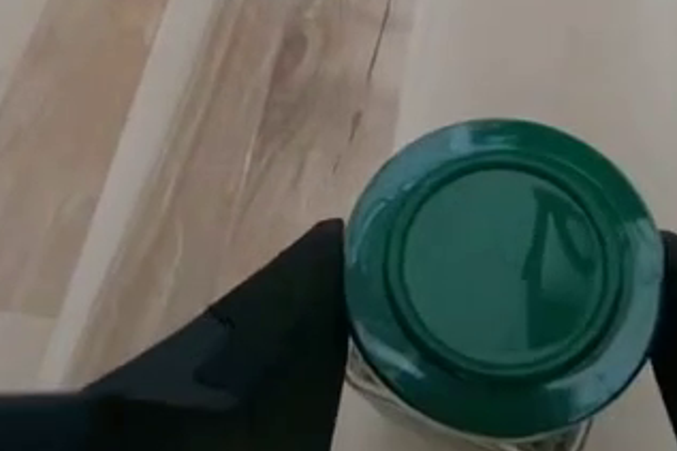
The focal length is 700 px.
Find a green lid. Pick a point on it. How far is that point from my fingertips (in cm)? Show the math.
Where the fingertips would meet: pixel (501, 259), depth ≈ 10.9 cm
Green lid: pixel (505, 251), depth ≈ 9.4 cm
Ahead = object depth - fingertip depth = 9.4 - 10.9 = -1.5 cm
Right of the fingertips ≈ -0.1 cm
Down from the fingertips ≈ -0.4 cm
Total distance = √(ahead² + right² + down²) = √((-1.5)² + (-0.1)² + (-0.4)²) = 1.6 cm
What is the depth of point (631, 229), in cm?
9.5
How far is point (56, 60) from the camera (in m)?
0.236
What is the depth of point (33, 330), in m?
0.197
